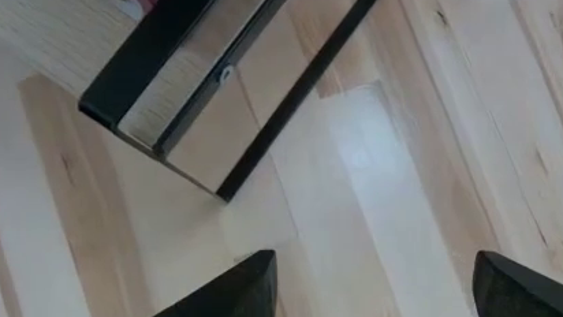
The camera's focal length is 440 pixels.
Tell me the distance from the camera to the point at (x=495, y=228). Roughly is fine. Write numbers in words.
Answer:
Twenty-eight centimetres
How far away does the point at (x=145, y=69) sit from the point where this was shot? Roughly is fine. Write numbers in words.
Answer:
Eleven centimetres
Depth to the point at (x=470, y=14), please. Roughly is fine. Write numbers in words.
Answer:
Thirty-one centimetres
